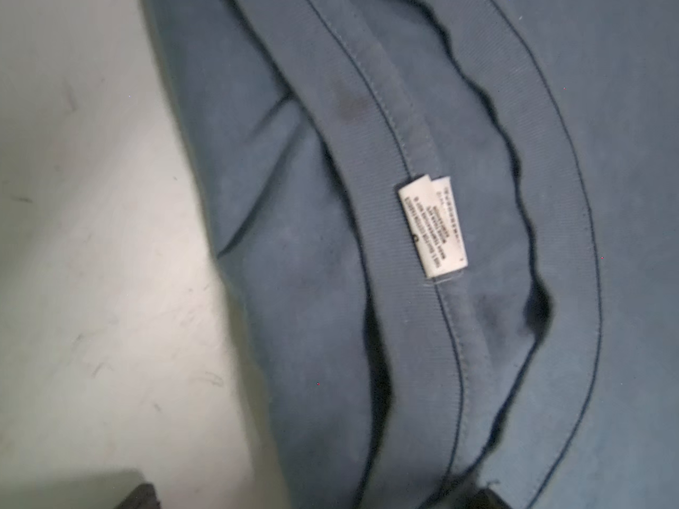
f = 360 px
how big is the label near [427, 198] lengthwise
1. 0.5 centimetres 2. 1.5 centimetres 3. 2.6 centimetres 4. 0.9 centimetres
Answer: 3
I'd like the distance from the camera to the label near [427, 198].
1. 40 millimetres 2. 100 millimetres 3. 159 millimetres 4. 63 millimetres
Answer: 2
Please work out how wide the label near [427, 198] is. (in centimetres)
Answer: 1.4 centimetres
